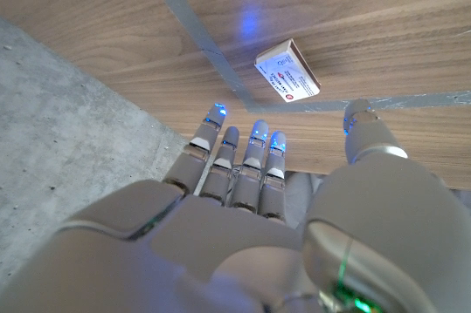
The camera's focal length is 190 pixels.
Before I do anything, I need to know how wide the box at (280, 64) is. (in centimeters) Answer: 3.6 cm.
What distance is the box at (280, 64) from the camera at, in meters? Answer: 0.162 m.
